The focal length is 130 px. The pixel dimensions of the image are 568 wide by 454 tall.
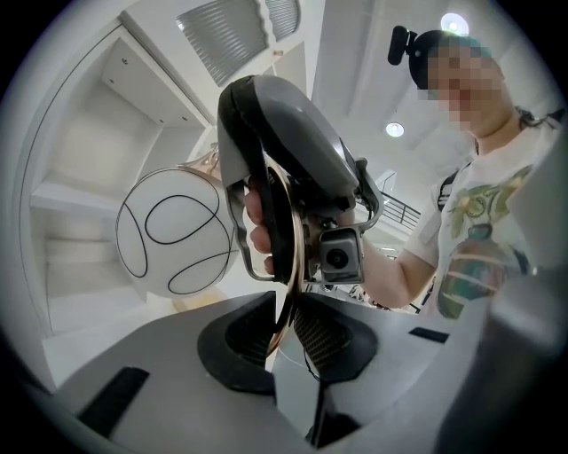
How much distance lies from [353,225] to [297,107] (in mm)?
112

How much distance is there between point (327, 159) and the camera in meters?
0.066

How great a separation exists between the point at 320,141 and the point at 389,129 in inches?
205.61

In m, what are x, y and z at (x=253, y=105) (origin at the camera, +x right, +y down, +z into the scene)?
(-0.012, -0.045, 0.039)

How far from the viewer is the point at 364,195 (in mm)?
133

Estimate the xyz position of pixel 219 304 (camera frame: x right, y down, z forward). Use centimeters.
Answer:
(-3.5, 4.2, 6.1)

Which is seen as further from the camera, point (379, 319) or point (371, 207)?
point (371, 207)

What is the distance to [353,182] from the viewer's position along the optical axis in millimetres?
88

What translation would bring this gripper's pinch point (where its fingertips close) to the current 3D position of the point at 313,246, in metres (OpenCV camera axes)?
(0.021, -0.032, 0.024)

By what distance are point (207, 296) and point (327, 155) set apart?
19.36 inches

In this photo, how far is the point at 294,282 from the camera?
8.1cm

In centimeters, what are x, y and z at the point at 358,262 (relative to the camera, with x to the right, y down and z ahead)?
(6.9, 3.3, 11.5)

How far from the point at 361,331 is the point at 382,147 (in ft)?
18.963

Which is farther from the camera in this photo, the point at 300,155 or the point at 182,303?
the point at 182,303

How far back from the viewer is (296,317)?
0.076m

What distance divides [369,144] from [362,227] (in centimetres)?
569.1

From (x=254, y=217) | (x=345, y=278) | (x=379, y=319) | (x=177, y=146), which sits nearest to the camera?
(x=379, y=319)

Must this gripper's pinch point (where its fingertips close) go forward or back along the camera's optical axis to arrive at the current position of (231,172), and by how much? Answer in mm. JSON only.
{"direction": "back", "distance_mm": 37}

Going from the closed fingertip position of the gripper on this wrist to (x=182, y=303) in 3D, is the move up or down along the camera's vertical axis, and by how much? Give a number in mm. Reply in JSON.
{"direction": "down", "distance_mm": 172}

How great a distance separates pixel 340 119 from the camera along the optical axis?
3.731 meters

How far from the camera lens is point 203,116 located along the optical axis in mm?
221

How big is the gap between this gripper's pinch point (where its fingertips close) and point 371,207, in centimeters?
11.5

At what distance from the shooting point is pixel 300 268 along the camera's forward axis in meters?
0.088

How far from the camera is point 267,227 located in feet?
0.307

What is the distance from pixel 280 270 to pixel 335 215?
0.077 m

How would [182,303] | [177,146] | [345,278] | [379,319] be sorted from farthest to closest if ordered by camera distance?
1. [182,303]
2. [177,146]
3. [345,278]
4. [379,319]

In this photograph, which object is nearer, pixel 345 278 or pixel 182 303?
pixel 345 278
